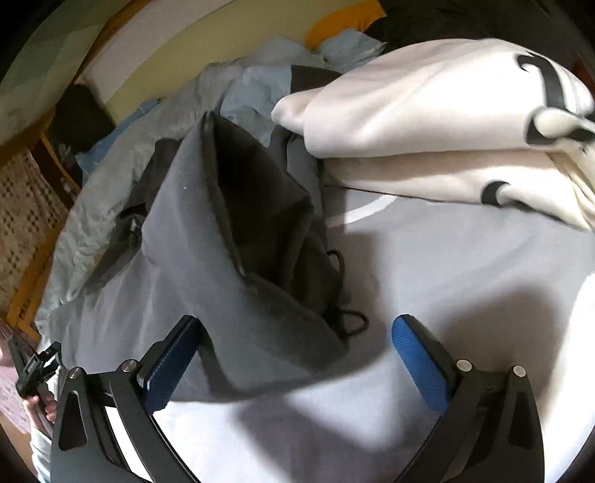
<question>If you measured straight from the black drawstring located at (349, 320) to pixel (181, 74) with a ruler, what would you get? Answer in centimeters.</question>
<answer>roughly 109.7 cm</answer>
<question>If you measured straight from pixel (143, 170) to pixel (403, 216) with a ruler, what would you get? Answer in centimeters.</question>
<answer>roughly 69.7 cm</answer>
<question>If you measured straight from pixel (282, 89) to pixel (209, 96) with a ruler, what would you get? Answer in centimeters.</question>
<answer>roughly 30.9 cm</answer>
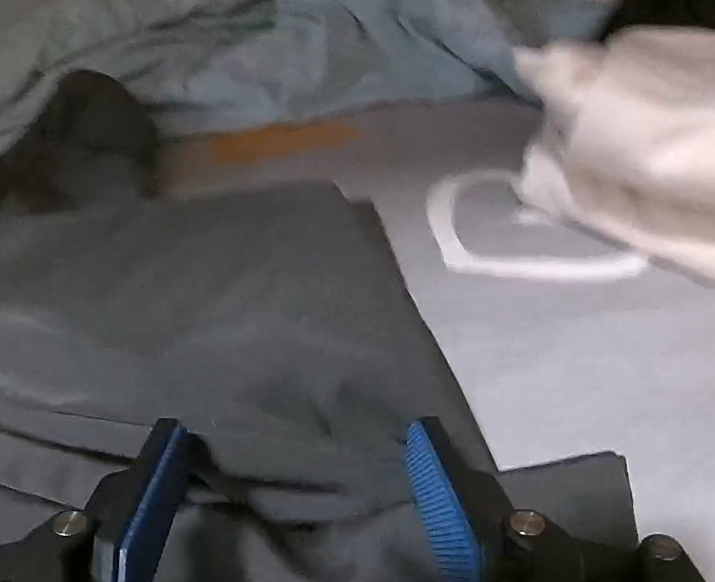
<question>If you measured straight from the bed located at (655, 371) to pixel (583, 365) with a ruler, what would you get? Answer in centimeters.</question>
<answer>roughly 3.3 cm</answer>
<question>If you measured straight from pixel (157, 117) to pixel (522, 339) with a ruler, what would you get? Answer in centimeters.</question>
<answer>roughly 40.5 cm</answer>
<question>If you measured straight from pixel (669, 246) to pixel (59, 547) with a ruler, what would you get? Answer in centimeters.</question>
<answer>roughly 27.3 cm</answer>
